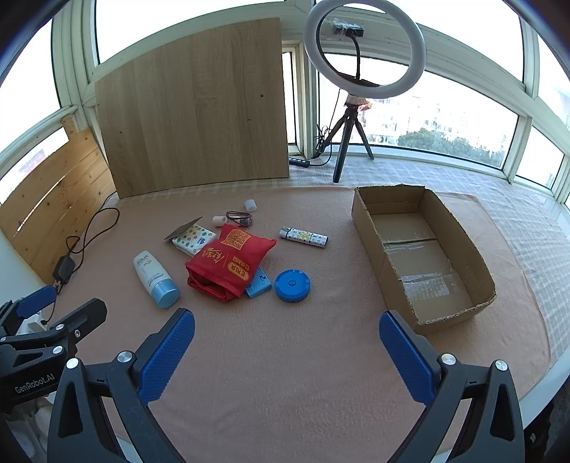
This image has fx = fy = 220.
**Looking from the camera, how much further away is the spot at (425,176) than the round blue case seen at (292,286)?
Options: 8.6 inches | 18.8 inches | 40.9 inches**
8.6 inches

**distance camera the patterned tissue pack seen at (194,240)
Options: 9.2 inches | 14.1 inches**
14.1 inches

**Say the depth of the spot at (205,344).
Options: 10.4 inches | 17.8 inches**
10.4 inches

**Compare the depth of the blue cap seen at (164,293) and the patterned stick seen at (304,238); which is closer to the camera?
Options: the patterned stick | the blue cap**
the blue cap

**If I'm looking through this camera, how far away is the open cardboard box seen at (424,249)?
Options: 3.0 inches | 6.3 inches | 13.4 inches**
13.4 inches

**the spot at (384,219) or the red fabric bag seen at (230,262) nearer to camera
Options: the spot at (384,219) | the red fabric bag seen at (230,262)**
the red fabric bag seen at (230,262)

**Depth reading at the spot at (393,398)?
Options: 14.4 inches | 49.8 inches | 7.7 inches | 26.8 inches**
7.7 inches

